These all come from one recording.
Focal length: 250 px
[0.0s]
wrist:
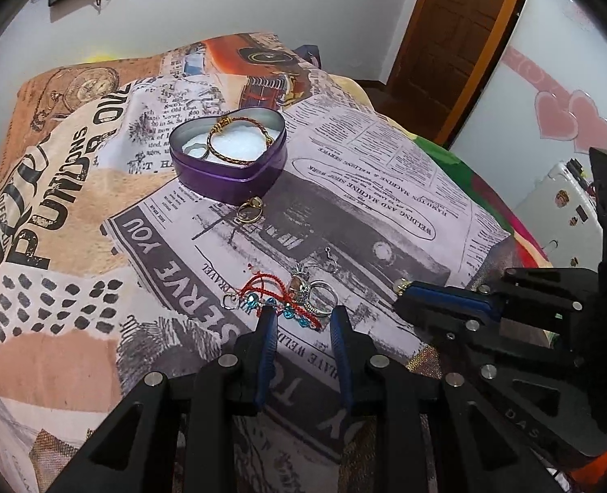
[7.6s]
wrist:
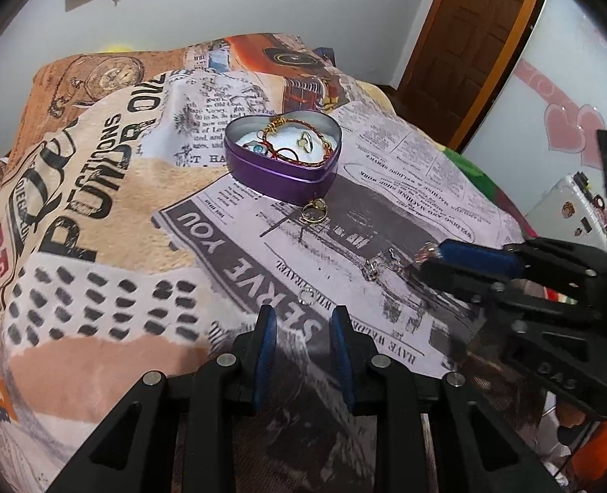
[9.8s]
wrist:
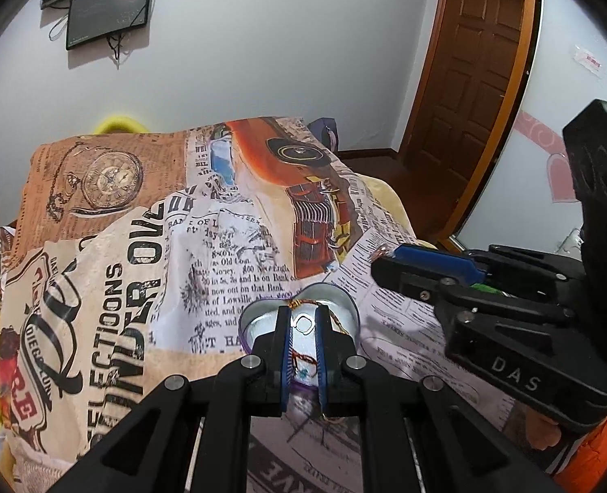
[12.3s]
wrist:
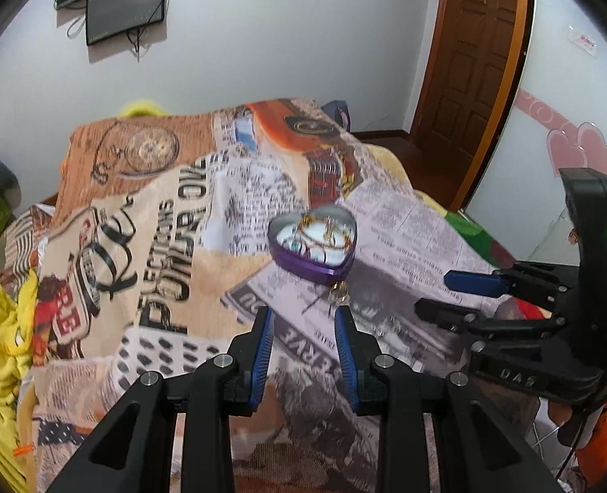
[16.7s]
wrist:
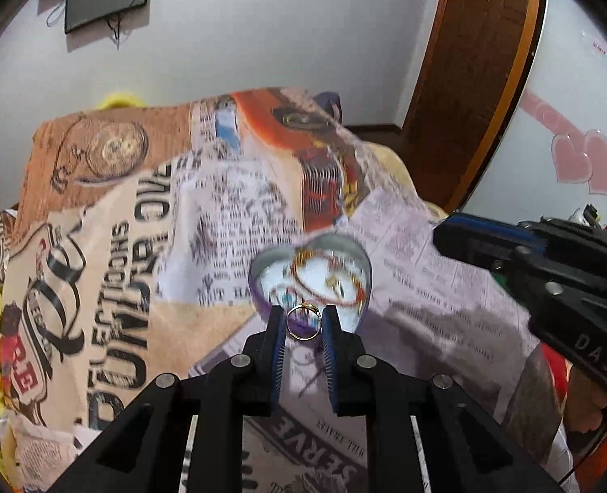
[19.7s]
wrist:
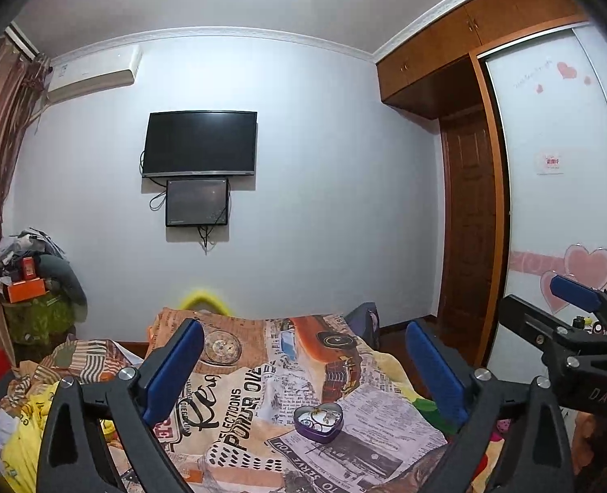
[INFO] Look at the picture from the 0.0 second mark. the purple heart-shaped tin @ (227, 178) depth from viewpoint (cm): 15.9
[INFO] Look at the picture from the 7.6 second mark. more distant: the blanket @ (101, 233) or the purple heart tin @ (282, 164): purple heart tin
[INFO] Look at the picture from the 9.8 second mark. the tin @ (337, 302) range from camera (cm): 21.3
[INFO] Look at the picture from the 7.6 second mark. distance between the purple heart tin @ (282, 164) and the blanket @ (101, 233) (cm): 12.7
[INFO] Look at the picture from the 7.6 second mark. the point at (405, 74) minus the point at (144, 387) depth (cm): 153.1
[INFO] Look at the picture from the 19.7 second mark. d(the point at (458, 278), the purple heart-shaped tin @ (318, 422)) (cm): 201.1
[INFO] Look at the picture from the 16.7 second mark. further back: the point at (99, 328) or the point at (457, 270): point at (457, 270)
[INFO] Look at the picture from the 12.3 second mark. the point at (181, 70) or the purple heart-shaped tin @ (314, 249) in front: purple heart-shaped tin @ (314, 249)
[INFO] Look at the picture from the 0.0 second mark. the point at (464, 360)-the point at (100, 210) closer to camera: point at (464, 360)
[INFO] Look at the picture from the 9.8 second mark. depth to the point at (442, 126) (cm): 150.4
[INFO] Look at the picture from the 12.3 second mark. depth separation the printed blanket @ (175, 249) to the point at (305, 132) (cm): 37.0
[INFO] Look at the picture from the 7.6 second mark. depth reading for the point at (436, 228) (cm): 17.9
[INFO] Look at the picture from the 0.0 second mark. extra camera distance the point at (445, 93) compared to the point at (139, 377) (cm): 123.0
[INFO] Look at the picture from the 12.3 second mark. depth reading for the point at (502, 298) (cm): 22.4
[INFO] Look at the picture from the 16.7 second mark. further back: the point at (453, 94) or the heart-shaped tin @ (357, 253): point at (453, 94)
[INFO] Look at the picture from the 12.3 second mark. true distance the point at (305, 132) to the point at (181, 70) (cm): 90.8
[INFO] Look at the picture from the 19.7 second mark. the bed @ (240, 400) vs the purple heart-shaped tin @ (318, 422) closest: purple heart-shaped tin
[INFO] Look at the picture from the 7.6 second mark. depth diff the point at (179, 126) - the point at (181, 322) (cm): 9.5
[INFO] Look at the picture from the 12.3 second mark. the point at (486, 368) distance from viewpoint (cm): 8.7
